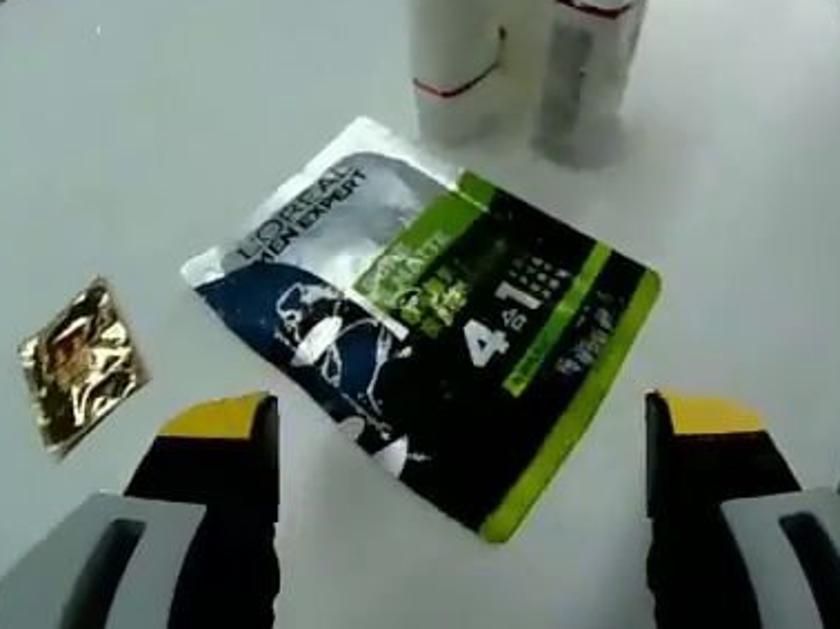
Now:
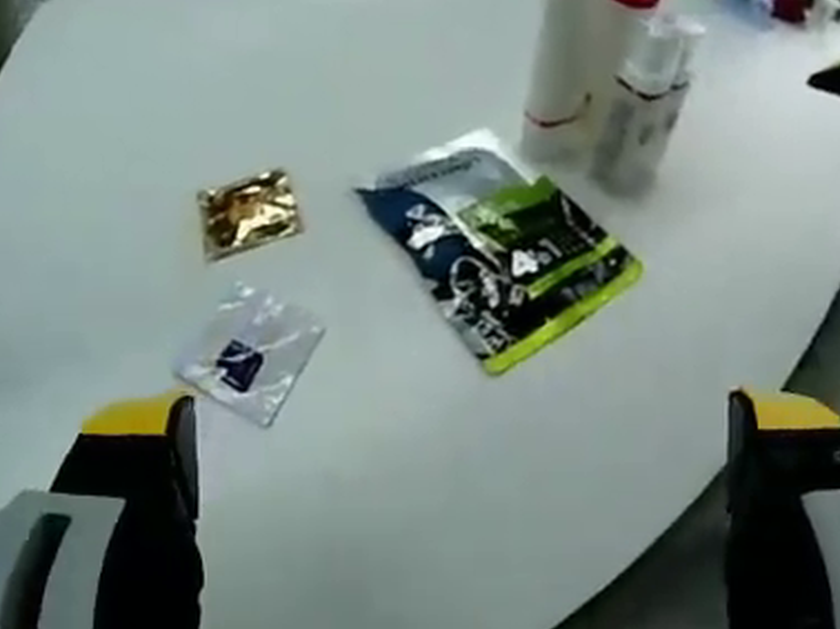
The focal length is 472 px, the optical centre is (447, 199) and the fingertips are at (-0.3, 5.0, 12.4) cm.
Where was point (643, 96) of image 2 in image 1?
[600, 13]
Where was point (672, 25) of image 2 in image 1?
out of view
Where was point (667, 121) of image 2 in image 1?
[631, 43]
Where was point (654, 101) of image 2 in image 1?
[619, 17]
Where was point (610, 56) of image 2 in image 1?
out of view
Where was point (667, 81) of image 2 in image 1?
out of view
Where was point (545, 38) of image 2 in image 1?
out of view
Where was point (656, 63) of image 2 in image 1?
out of view
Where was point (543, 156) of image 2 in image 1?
[457, 137]
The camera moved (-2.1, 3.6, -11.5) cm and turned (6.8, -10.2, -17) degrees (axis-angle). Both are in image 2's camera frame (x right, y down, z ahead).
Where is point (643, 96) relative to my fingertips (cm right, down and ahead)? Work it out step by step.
Same point in image 1: (600, 13)
Lens distortion: large, but it mostly cancels out here
With the camera's turn undone = (600, 13) rotated by (-6.8, 10.2, 17) degrees = (735, 129)
Parallax in x = 735 - 643 = 92 px
Pixels from centre = 735 - 447 = 288 px
Depth = (focal length × move right - pixels from centre × move ahead) / parallax = (472 × (-2.1) - 288 × (-11.5)) / 92 = (-991.2 - (-3312)) / 92 = 2320.8 / 92 = 25.2 cm
Right of the camera ≈ 11.3 cm
Down from the camera ≈ -5.9 cm
From the fingertips = (right, down, depth) - fingertips = (11.3, -5.9, 25.2) - (-0.3, 5.0, 12.4) = (11.6, -10.9, 12.8) cm
Between the fingers? no
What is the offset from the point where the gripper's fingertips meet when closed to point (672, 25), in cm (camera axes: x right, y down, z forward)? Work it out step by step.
Same point in image 1: out of view, so can't triangulate
Depth by eye ≈ 24.9 cm
Right of the camera ≈ 13.6 cm
Down from the camera ≈ -10.5 cm
From the fingertips = (right, down, depth) - fingertips = (13.6, -10.5, 24.9) - (-0.3, 5.0, 12.4) = (13.9, -15.5, 12.5) cm
Between the fingers? no
